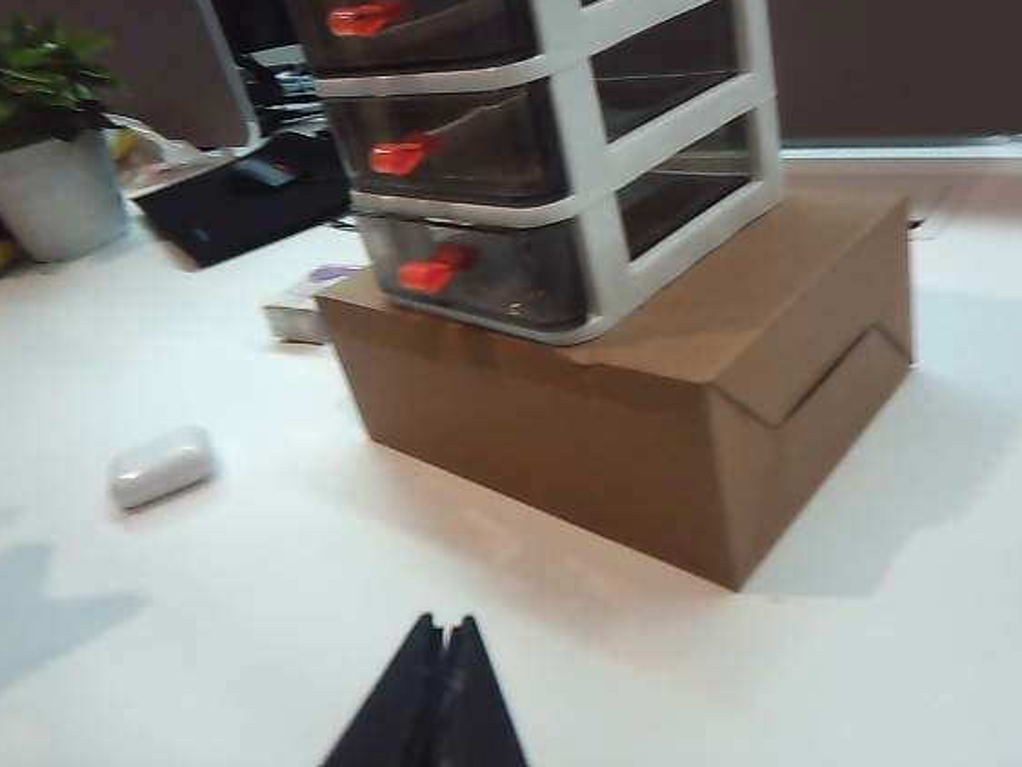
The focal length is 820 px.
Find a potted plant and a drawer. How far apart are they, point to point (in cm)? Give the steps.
Potted plant: at (20, 120), depth ≈ 87.5 cm
Drawer: at (513, 275), depth ≈ 32.2 cm
Offset across the image ≈ 56.4 cm
Depth offset = 87.5 - 32.2 = 55.3 cm
Total distance = √(offset across the image² + depth offset²) = √(56.4² + 55.3²) = 79.0 cm
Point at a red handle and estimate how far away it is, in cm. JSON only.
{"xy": [360, 20], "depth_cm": 30.6}
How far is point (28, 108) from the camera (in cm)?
87.1
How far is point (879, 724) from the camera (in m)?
0.251
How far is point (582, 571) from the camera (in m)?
0.337
